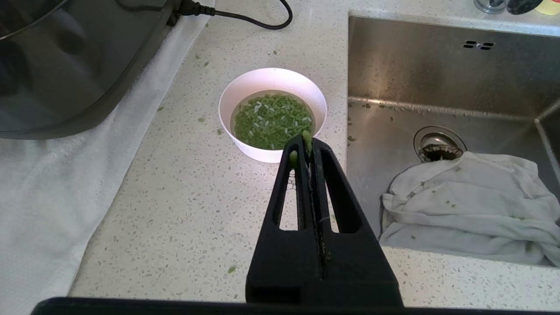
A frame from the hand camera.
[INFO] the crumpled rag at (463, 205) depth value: 0.492 m
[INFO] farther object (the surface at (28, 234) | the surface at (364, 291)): The surface at (28, 234)
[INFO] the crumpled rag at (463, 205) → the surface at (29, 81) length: 0.602 m
